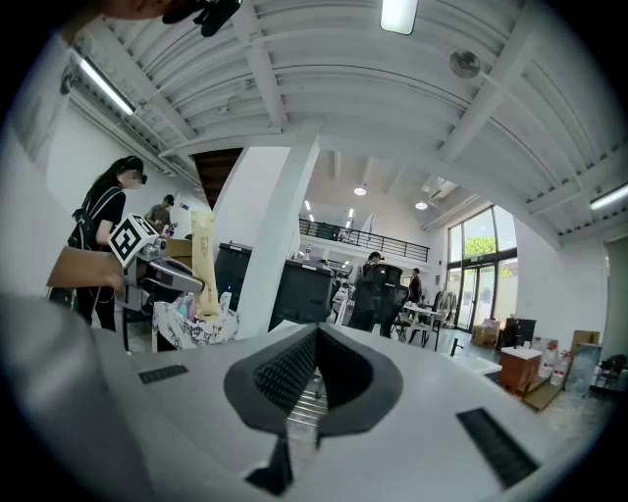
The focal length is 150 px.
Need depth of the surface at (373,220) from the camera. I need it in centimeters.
671.4 centimeters.
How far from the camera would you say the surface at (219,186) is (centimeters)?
252.5 centimeters.
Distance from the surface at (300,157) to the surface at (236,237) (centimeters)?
112.2 centimeters.
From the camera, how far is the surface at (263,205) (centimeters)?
168.2 centimeters.
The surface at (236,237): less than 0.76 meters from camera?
No.
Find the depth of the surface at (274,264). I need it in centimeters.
110.9 centimeters.
